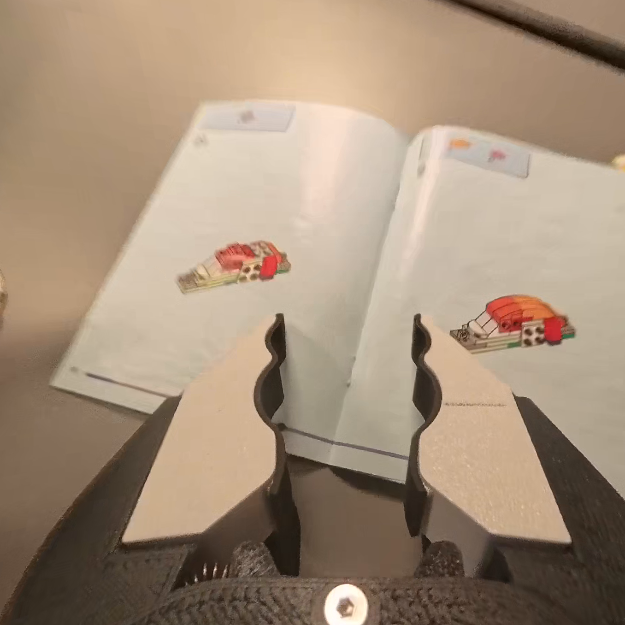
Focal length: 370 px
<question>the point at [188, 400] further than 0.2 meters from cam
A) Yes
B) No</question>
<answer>B)</answer>
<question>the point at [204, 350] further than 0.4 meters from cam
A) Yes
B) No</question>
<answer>B)</answer>
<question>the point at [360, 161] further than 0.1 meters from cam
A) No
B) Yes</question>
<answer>B)</answer>
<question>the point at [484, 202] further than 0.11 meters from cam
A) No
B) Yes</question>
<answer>B)</answer>
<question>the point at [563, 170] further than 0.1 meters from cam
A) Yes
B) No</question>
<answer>A)</answer>
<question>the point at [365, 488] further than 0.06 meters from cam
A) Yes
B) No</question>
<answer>A)</answer>
